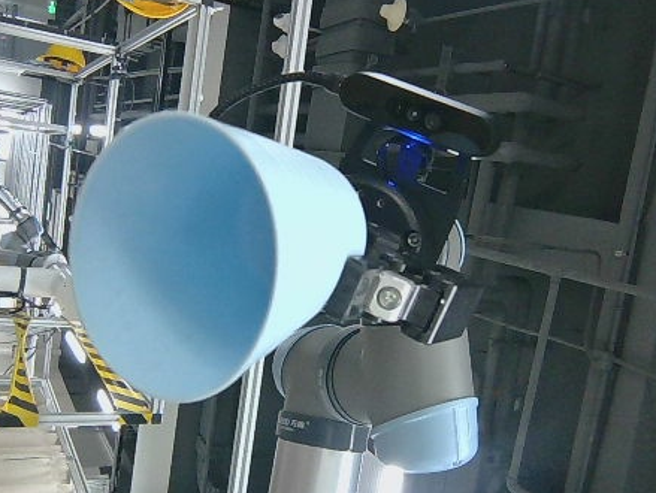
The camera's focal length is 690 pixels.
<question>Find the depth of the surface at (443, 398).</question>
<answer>~0.46 meters</answer>
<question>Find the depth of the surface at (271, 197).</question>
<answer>~0.18 meters</answer>
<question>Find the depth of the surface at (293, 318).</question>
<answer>~0.22 meters</answer>
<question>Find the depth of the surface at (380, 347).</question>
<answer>~0.47 meters</answer>
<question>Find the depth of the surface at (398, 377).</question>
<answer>~0.46 meters</answer>
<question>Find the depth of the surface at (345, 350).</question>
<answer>~0.52 meters</answer>
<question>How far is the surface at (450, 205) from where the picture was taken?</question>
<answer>~0.35 meters</answer>
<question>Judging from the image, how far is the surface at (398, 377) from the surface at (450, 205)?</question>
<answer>~0.16 meters</answer>
